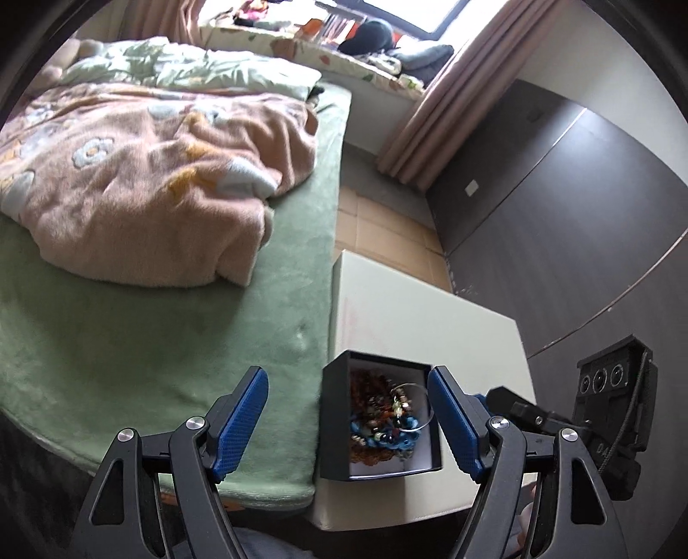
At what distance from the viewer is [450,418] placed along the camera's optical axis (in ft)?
0.28

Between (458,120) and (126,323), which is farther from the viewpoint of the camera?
(458,120)

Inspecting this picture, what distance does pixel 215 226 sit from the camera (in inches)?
8.77

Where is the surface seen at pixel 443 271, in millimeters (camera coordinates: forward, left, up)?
(1335, -517, 147)

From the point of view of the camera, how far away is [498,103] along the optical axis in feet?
3.75

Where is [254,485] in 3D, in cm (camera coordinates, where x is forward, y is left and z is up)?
(17.4, 7.8, -15.9)

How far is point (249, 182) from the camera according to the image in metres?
0.29

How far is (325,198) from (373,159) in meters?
1.42

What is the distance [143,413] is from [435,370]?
0.775 feet

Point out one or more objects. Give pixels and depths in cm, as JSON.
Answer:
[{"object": "white table", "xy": [430, 318], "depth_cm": 39.7}, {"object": "bed", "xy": [129, 344], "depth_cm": 18.9}, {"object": "open black box", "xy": [333, 422], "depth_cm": 21.1}]

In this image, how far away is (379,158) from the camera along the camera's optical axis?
1552mm

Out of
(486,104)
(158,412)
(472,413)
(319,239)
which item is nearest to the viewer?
(472,413)

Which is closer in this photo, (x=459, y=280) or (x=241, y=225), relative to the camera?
(x=241, y=225)

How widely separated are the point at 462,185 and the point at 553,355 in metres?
1.15

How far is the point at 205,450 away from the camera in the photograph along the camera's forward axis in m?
0.06

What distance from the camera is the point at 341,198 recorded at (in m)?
1.29

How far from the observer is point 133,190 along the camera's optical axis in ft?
0.59

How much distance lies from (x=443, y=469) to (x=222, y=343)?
29.4 centimetres
